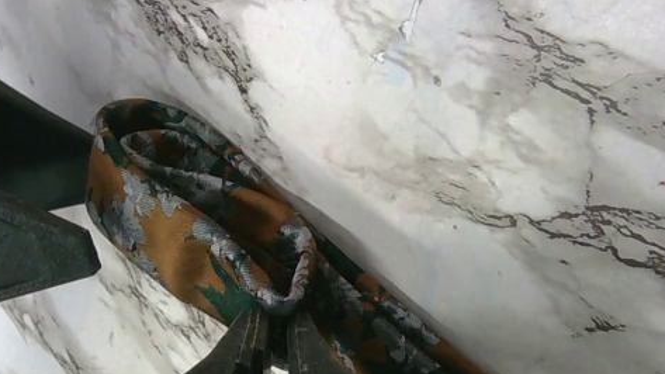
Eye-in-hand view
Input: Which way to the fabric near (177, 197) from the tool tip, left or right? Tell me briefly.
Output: Left, that's it.
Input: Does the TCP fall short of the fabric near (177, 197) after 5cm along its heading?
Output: no
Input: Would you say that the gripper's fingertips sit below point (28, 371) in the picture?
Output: No.
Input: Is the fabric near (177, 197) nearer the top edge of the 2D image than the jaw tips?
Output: Yes.
